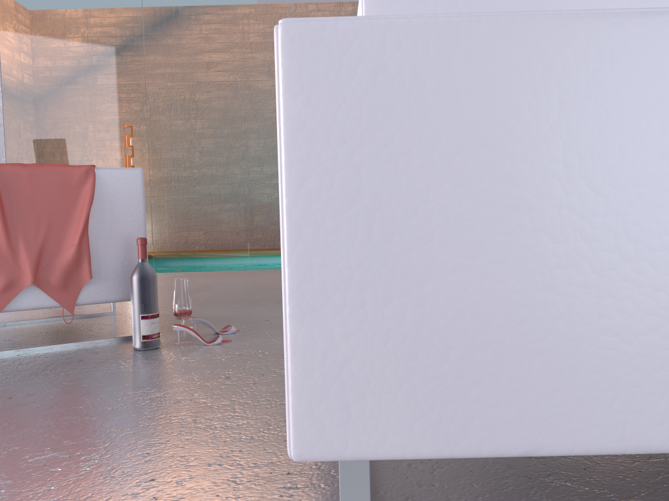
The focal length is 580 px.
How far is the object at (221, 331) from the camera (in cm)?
251.3
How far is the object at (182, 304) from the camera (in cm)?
266.7
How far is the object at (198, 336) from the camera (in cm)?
231.8
